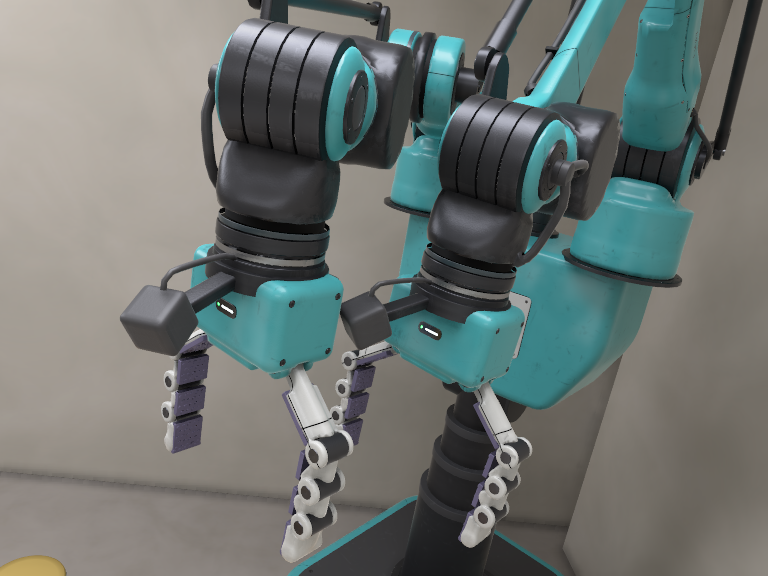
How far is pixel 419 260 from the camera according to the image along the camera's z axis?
3.479ft

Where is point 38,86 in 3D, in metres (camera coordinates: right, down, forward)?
(-0.804, -0.469, 1.409)

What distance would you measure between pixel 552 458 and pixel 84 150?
1.54 meters

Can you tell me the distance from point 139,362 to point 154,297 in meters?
1.48

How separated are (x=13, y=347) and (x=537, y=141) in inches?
65.48

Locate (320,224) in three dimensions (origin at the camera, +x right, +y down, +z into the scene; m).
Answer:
(-0.035, -0.035, 0.335)

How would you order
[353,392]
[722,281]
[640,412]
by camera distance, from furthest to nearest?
[640,412] > [722,281] > [353,392]

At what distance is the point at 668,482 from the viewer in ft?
4.42

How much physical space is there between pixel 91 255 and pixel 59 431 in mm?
528

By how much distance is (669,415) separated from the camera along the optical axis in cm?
137.9

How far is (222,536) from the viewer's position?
1618 mm

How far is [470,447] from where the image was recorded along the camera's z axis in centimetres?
108.4

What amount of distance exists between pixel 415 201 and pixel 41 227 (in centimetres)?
102.4

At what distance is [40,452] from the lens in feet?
5.58

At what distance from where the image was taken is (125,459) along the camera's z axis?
1.73 m

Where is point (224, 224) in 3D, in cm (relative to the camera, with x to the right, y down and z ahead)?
(-8.5, -3.4, 32.4)

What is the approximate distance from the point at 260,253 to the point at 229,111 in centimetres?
7.3

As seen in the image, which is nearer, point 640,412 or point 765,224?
point 765,224

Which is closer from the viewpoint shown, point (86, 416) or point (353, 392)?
point (353, 392)

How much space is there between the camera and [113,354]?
1.63 metres

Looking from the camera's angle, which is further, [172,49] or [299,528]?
[172,49]

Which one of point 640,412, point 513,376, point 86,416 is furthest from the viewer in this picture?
point 86,416

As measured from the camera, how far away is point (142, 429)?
170.1cm
